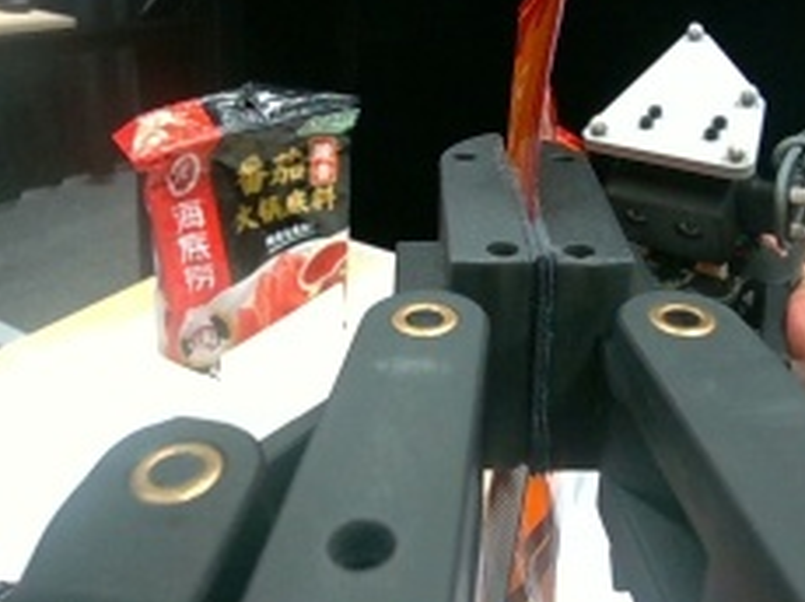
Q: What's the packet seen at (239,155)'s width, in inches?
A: 5.1in.
